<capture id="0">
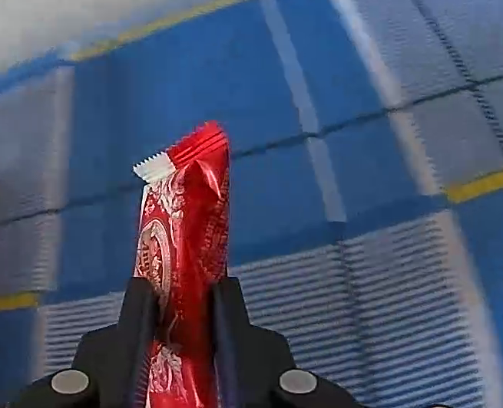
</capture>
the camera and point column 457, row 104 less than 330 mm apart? yes
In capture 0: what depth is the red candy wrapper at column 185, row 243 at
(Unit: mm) 114 mm
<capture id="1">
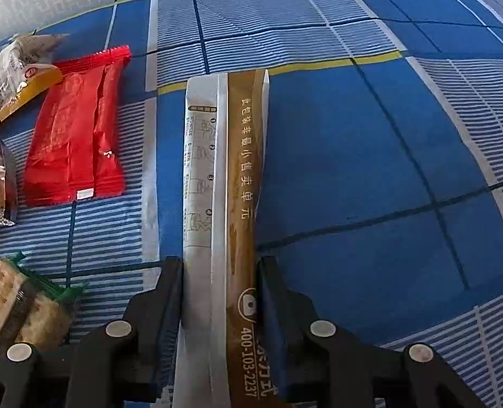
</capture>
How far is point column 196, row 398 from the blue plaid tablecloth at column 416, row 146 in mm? 153 mm
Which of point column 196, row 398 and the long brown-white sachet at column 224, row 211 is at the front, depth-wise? point column 196, row 398
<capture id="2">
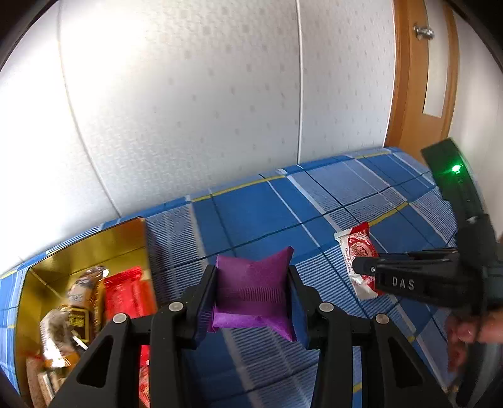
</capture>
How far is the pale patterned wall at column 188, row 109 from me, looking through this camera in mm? 257 mm
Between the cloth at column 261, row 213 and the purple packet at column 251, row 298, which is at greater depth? the cloth
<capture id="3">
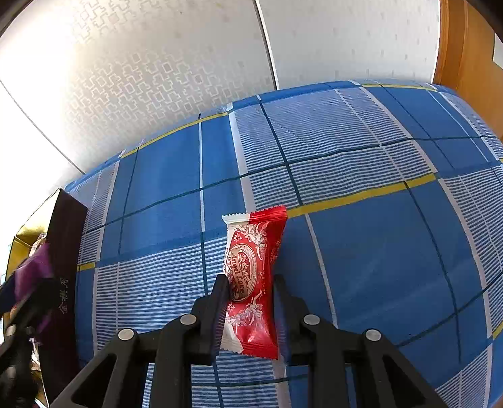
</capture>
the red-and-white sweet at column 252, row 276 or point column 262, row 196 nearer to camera the red-and-white sweet at column 252, row 276
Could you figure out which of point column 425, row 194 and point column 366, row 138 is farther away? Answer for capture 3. point column 366, row 138
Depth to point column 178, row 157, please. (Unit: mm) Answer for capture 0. 125 mm
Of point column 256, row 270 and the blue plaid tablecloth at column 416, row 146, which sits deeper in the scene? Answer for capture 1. the blue plaid tablecloth at column 416, row 146
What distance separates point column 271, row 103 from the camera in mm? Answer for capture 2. 301 mm
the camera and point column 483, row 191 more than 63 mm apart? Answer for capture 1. yes
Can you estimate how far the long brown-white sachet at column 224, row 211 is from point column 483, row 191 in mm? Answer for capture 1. 133 mm
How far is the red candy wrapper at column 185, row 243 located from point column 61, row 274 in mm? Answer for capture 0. 121 mm
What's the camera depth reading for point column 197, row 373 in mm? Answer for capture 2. 127 mm
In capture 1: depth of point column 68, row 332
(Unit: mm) 119 mm
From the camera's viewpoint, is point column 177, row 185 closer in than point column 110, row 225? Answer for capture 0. yes
